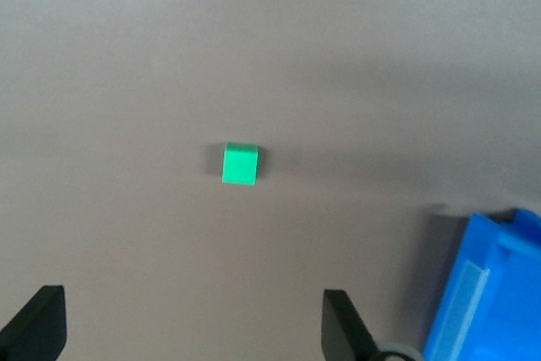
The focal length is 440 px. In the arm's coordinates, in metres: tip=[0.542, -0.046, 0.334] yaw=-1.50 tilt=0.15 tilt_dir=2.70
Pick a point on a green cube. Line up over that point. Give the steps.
Green cube: pixel (239, 157)
Where the gripper would land: (235, 143)
Error right in the image ≈ 0.005 m
Error up in the image ≈ -0.010 m
Image right, in the arm's axes = (cos(yaw), sin(yaw)) = (cos(-1.50), sin(-1.50)) = (0.071, -0.997)
Image up, in the arm's axes = (-sin(yaw), cos(yaw)) = (0.997, 0.071)
Move = error right · image right + error up · image up = 0.005 · (0.071, -0.997) + (-0.010) · (0.997, 0.071) = (-0.010, -0.006) m
New position = tip + move = (0.542, -0.046) + (-0.010, -0.006) = (0.532, -0.052) m
Distance to move = √((-0.010)² + (-0.006)²) = 0.012 m
Already lined up (within 0.02 m)? 0.012 < 0.02, so yes
